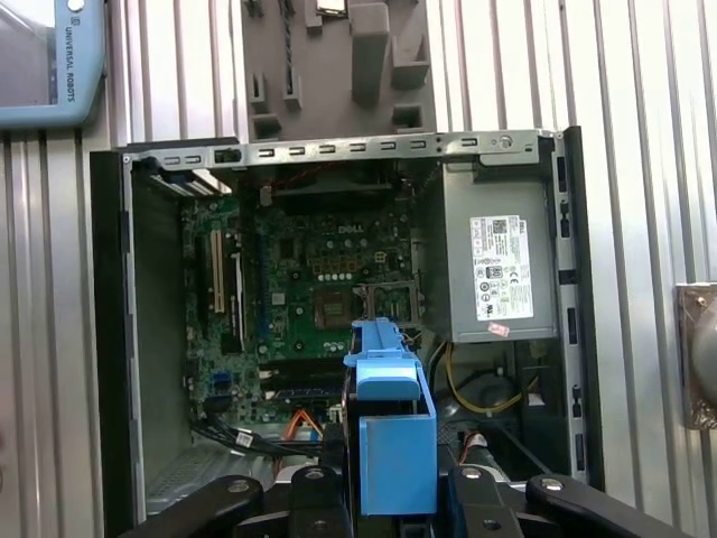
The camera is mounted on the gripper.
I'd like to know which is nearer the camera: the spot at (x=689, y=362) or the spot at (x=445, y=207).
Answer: the spot at (x=445, y=207)
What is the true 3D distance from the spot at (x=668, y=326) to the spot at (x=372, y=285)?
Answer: approx. 0.338 meters
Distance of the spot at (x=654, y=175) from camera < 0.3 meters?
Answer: no
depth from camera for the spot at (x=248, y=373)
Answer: approx. 0.468 meters
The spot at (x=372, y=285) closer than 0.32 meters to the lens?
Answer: no
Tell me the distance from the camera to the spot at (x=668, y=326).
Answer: approx. 0.493 meters
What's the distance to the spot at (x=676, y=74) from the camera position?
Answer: approx. 0.503 meters
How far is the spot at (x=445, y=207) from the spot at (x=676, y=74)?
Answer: approx. 0.387 meters
